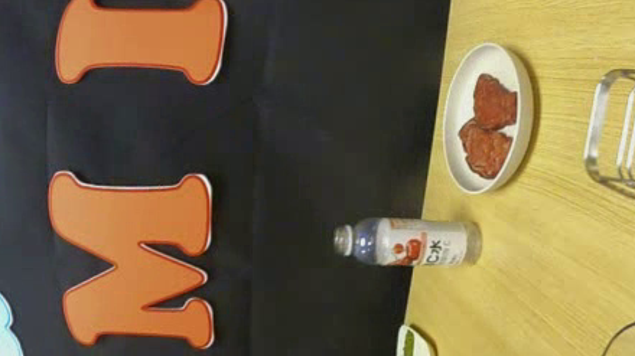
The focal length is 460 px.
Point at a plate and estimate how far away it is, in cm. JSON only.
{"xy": [492, 61], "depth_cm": 54.4}
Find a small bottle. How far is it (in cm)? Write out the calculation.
Pixel: (384, 241)
Edges: (334, 242), (479, 242)
Size in pixels = 479 - 334 = 145 px
True size ~ 19.0 cm
Depth = focal length * true size / size in pixels = 460 * 19.0 / 145 = 60.3 cm
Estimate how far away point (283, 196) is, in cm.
78.4
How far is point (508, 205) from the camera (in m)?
0.549
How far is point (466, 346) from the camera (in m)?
0.641
